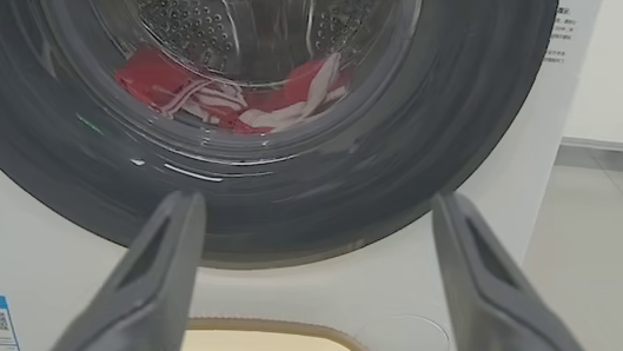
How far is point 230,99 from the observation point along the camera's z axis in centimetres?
53.7

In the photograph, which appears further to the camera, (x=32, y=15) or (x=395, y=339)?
(x=395, y=339)

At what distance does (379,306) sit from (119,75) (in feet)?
1.080

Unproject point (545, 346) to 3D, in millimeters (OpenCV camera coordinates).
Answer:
(28, 21, 73)

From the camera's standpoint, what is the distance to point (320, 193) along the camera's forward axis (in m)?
0.485

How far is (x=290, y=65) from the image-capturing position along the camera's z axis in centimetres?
52.9

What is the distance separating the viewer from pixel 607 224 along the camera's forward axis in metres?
1.032

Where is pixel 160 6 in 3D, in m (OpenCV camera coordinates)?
(-0.130, -0.143, 0.492)

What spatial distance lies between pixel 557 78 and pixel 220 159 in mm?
287

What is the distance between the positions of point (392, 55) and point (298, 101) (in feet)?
0.327

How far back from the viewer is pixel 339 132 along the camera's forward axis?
494mm

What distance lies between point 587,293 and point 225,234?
614mm

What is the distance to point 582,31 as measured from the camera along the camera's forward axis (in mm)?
438

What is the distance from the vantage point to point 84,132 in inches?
18.08

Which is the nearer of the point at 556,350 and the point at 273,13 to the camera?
the point at 556,350

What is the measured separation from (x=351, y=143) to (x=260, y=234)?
108 mm

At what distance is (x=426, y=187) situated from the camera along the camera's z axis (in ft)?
1.533

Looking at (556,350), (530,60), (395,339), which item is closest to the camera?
(556,350)

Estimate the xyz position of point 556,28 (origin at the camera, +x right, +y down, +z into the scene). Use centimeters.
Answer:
(18.8, -11.1, 43.6)

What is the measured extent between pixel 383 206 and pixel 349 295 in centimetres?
13.9

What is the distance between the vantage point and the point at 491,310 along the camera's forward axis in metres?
0.080

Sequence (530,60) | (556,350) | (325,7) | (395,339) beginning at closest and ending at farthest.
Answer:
1. (556,350)
2. (530,60)
3. (325,7)
4. (395,339)
